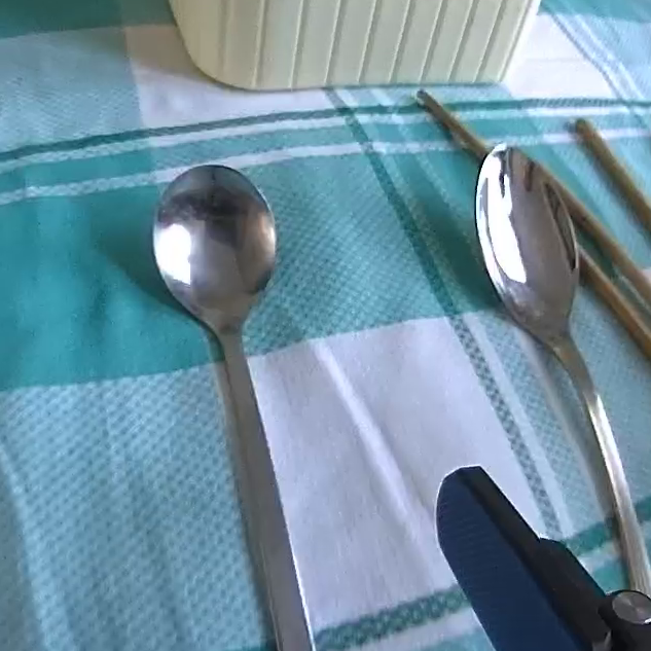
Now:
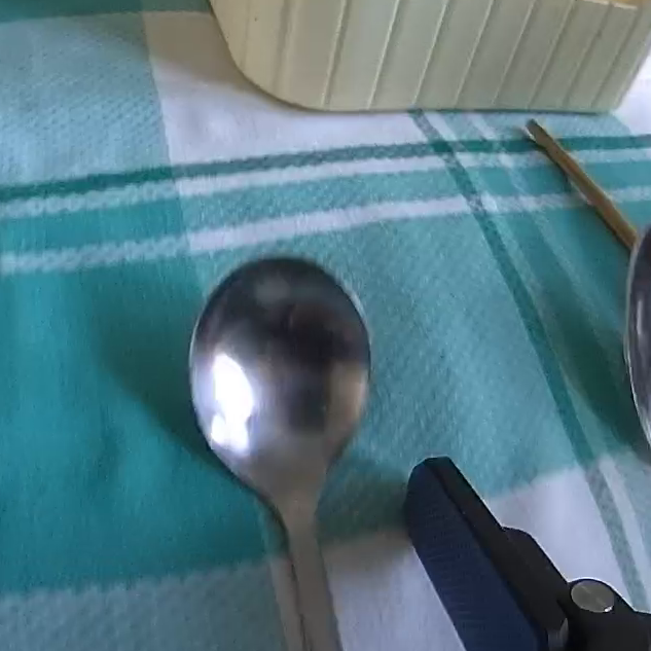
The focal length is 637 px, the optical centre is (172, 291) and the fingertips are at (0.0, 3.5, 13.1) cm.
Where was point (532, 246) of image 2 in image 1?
[412, 174]
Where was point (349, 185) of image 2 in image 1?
[270, 137]
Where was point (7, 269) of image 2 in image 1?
[31, 195]
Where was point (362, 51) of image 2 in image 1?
[280, 46]
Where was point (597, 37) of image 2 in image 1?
[470, 22]
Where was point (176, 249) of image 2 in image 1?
[147, 180]
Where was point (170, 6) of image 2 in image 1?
[144, 21]
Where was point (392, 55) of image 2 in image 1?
[302, 46]
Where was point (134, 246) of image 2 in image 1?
[118, 179]
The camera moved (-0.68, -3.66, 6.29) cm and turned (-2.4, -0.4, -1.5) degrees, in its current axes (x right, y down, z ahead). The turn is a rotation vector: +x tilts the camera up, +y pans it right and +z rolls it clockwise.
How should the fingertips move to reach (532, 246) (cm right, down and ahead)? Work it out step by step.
Same point in image 1: (412, 174)
Lens distortion: too large to triangulate
Depth: about 15.0 cm
Right of the camera: about 9.6 cm
Down from the camera: about -1.2 cm
From the fingertips = (right, down, depth) - fingertips = (9.6, -1.2, 15.0) - (0.0, 3.5, 13.1) = (9.6, -4.7, 1.9) cm
Is that point where the fingertips would close? no
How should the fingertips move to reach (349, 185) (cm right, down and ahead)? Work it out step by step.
Same point in image 1: (270, 137)
Lens distortion: small
With the camera's turn undone = (270, 137) rotated by (2.4, 0.4, 1.5) degrees = (280, 111)
Disparity in y = 111 - 185 = -74 px
Pixels from centre = 111 - 291 = -180 px
Depth = (focal length * move down - pixels from centre * move ahead) / disparity = (637 * (-3.66) - (-180) * 6.29) / (-74) = (-2331.42 - (-1132.2)) / (-74) = -1199.22 / (-74) = 16.2 cm
Right of the camera: about 4.7 cm
Down from the camera: about -2.8 cm
From the fingertips = (right, down, depth) - fingertips = (4.7, -2.8, 16.2) - (0.0, 3.5, 13.1) = (4.7, -6.3, 3.1) cm
Is that point where the fingertips would close? no
